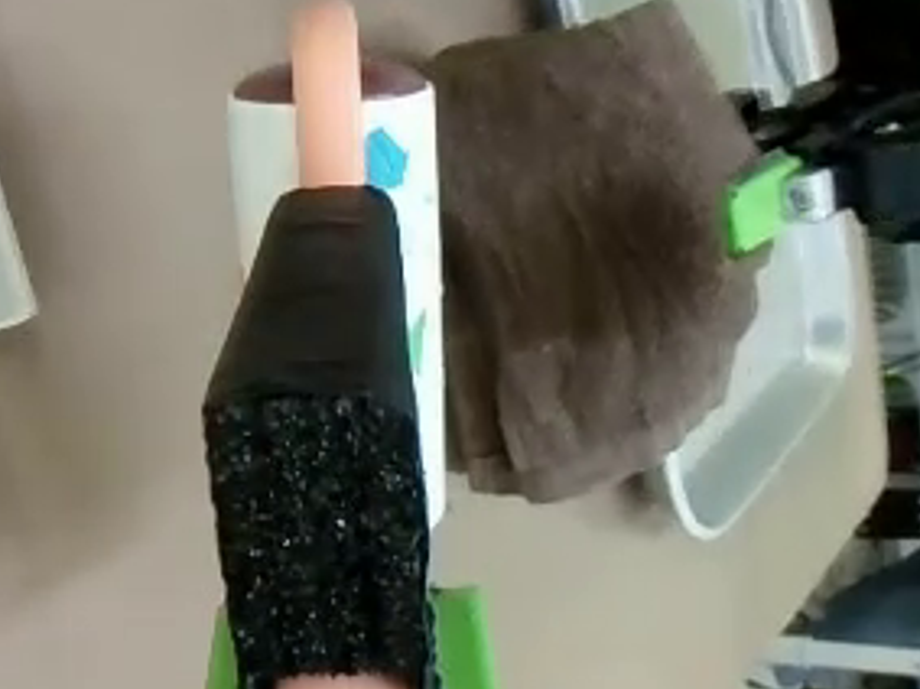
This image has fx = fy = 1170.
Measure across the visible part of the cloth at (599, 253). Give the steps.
True size ≈ 14.5 cm
Edges: (586, 28), (613, 482)
Apparent size = √((613 - 586)² + (482 - 28)²) = 455 px
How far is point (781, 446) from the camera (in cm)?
66.3
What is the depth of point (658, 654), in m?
0.597
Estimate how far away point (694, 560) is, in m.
0.627
